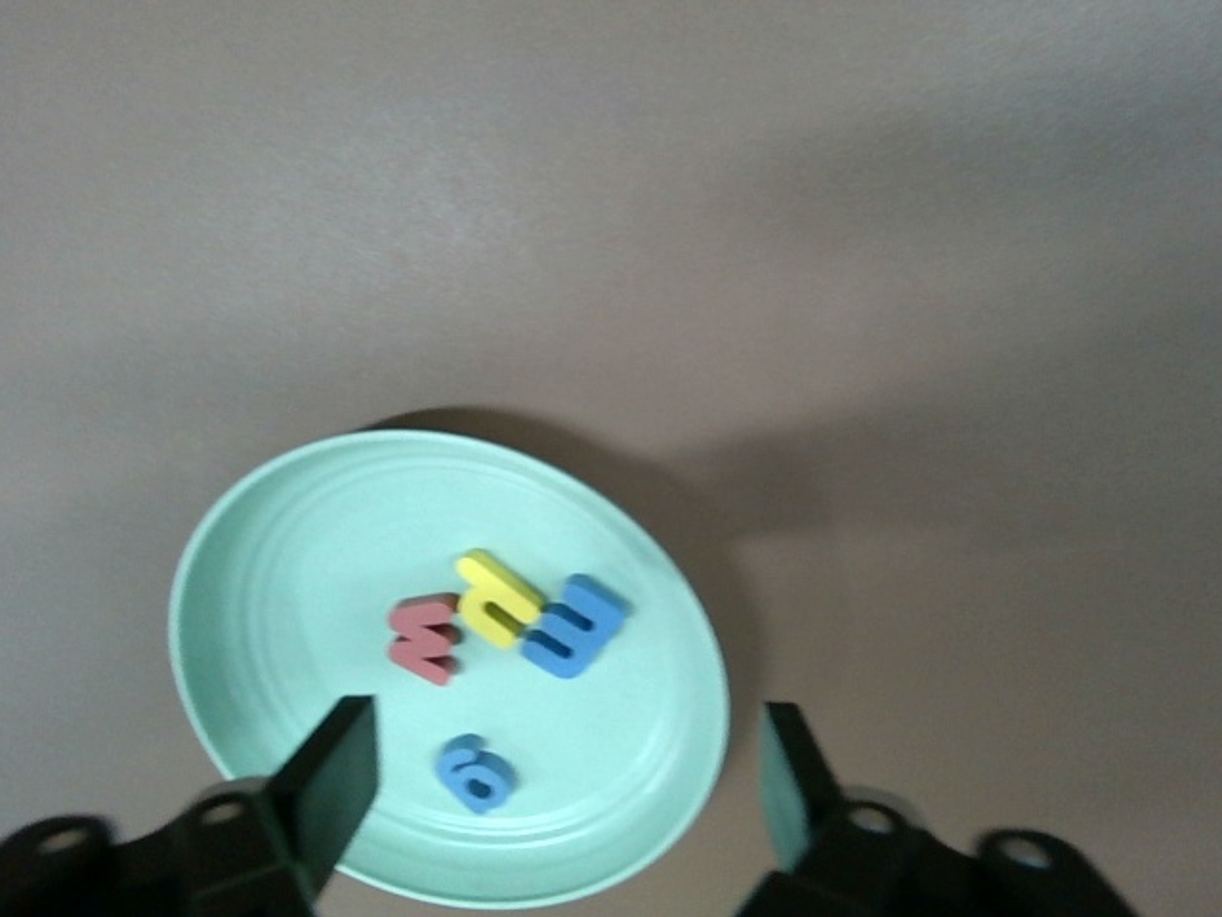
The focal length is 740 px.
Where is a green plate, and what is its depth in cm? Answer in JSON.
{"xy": [354, 524], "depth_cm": 26.4}
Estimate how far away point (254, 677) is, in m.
0.289
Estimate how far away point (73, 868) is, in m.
0.095
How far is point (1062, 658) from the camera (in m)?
0.254
